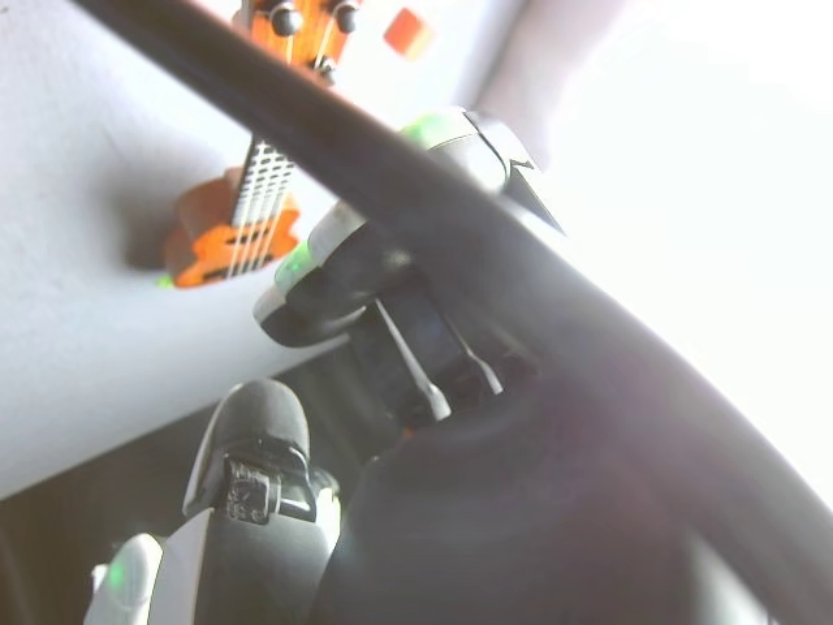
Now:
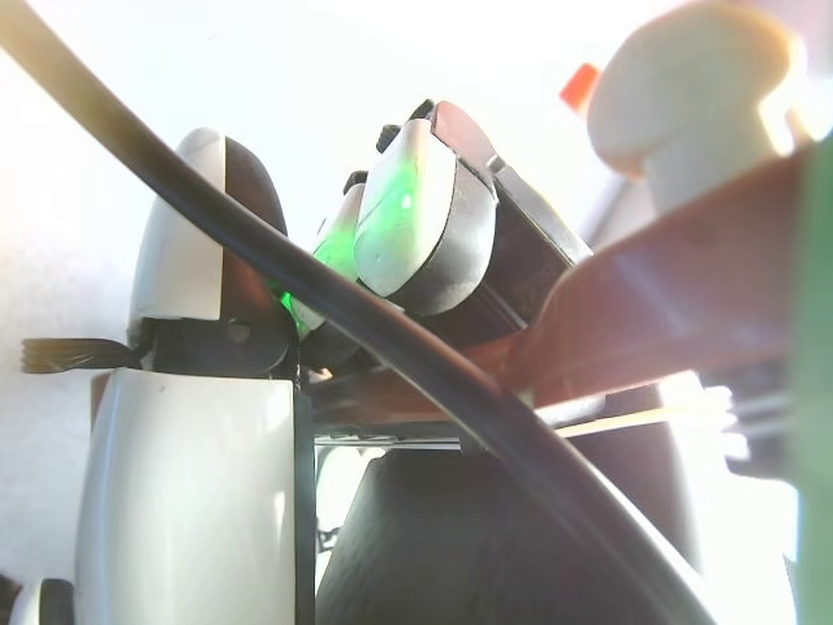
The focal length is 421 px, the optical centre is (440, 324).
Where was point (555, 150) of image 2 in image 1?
[389, 87]
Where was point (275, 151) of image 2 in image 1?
[99, 101]
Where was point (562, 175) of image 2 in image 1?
[402, 108]
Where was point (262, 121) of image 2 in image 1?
[80, 77]
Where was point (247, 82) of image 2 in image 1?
[58, 44]
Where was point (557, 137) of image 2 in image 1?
[390, 76]
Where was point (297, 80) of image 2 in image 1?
[109, 38]
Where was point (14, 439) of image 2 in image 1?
out of view
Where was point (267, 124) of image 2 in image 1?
[86, 78]
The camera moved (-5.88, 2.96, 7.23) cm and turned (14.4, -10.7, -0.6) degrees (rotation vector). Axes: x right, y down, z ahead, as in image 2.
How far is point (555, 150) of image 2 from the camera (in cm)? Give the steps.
Match in image 1: (389, 87)
Lens distortion: small
Without the rotation = (389, 87) rotated by (-14.4, 10.7, 0.6) degrees = (471, 212)
Shift in x = 471 − 555 = -84 px
Pixels from centre = 471 − 440 = 31 px
Depth = (focal length × move right − pixels from centre × move ahead) / shift = (421 × (-5.88) − 31 × 7.23) / (-84) = (-2475.48 − 224.13) / (-84) = -2699.61 / (-84) = 32.1 cm
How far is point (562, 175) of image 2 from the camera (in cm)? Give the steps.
Match in image 1: (402, 108)
Lens distortion: small
Without the rotation = (402, 108) rotated by (-14.4, 10.7, 0.6) degrees = (483, 229)
Shift in x = 483 − 562 = -79 px
Pixels from centre = 483 − 440 = 43 px
Depth = (focal length × move right − pixels from centre × move ahead) / shift = (421 × (-5.88) − 43 × 7.23) / (-79) = (-2475.48 − 310.89) / (-79) = -2786.37 / (-79) = 35.3 cm
